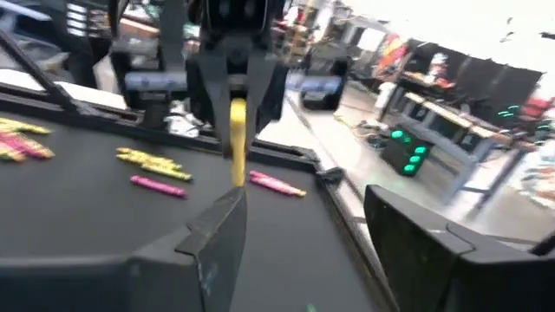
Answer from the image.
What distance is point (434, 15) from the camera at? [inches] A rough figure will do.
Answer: 159 inches from the camera.
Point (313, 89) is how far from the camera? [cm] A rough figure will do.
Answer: The camera is 24 centimeters from point (313, 89).
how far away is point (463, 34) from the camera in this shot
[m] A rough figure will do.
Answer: Depth: 3.76 meters.
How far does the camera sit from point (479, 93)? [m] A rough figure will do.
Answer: Point (479, 93) sits about 3.29 meters away.
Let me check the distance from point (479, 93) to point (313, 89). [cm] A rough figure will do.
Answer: Straight line: 392 centimeters.
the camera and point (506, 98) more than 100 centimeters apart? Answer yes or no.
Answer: yes
